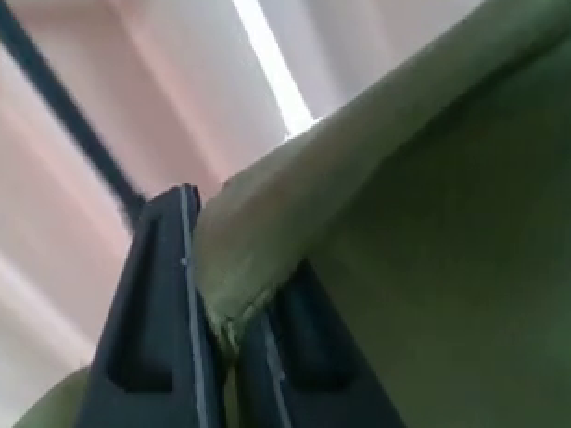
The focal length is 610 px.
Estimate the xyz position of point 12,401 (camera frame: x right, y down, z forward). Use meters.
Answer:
(-0.462, 0.318, 0.949)

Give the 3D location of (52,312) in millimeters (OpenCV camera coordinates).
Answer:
(-320, 134, 784)

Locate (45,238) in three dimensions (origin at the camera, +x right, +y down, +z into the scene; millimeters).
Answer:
(-301, 28, 717)

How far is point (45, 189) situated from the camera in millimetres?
688

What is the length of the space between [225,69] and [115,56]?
0.118 metres

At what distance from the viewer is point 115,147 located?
0.653 meters

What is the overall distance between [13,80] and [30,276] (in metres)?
0.258

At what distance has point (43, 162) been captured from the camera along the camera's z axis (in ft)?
2.197

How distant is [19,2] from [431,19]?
15.93 inches

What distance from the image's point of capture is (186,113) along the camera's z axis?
0.701 metres

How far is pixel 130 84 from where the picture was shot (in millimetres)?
646

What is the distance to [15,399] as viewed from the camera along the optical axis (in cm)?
94.8

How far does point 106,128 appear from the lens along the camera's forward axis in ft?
2.095

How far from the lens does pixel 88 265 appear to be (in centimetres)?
77.6

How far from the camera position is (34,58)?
1.276 feet
